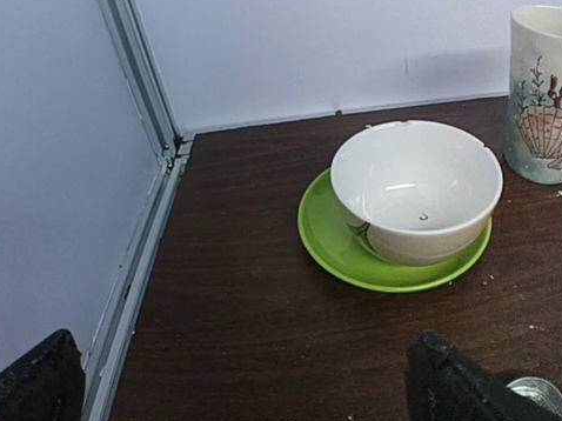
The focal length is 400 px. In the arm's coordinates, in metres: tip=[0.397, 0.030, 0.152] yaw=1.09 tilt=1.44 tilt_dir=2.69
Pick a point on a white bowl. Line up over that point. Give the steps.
White bowl: at (416, 184)
Where the gripper would land: below the image
Gap right in the image ≈ 0.117 m
Gap up in the image ≈ 0.185 m
Image right, in the arm's axes = (cos(yaw), sin(yaw)) = (cos(1.09), sin(1.09)) = (0.462, 0.887)
Image up, in the arm's axes = (-sin(yaw), cos(yaw)) = (-0.887, 0.462)
Move = gap right × image right + gap up × image up = 0.117 × (0.462, 0.887) + 0.185 × (-0.887, 0.462) = (-0.110, 0.189) m
Goal = tip + move = (0.397, 0.030) + (-0.110, 0.189) = (0.287, 0.219) m
Distance to move = √((-0.110)² + 0.189²) = 0.219 m
Lined up to begin with (within 0.02 m)? 0.219 ≥ 0.02, so no
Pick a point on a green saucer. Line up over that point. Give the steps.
Green saucer: at (328, 239)
Where the gripper would land: below the image
Gap right in the image ≈ 0.039 m
Gap up in the image ≈ 0.159 m
Image right, in the arm's axes = (cos(yaw), sin(yaw)) = (cos(1.09), sin(1.09)) = (0.462, 0.887)
Image up, in the arm's axes = (-sin(yaw), cos(yaw)) = (-0.887, 0.462)
Move = gap right × image right + gap up × image up = 0.039 × (0.462, 0.887) + 0.159 × (-0.887, 0.462) = (-0.123, 0.108) m
Goal = tip + move = (0.397, 0.030) + (-0.123, 0.108) = (0.274, 0.138) m
Distance to move = √((-0.123)² + 0.108²) = 0.164 m
Lined up to begin with (within 0.02 m)? 0.164 ≥ 0.02, so no
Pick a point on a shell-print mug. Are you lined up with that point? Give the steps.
Shell-print mug: at (557, 45)
Where the gripper would land: below the image
Gap right in the image ≈ 0.229 m
Gap up in the image ≈ 0.171 m
Image right, in the arm's axes = (cos(yaw), sin(yaw)) = (cos(1.09), sin(1.09)) = (0.462, 0.887)
Image up, in the arm's axes = (-sin(yaw), cos(yaw)) = (-0.887, 0.462)
Move = gap right × image right + gap up × image up = 0.229 × (0.462, 0.887) + 0.171 × (-0.887, 0.462) = (-0.046, 0.282) m
Goal = tip + move = (0.397, 0.030) + (-0.046, 0.282) = (0.351, 0.312) m
Distance to move = √((-0.046)² + 0.282²) = 0.286 m
Lined up (within 0.02 m)? 0.286 ≥ 0.02, so no
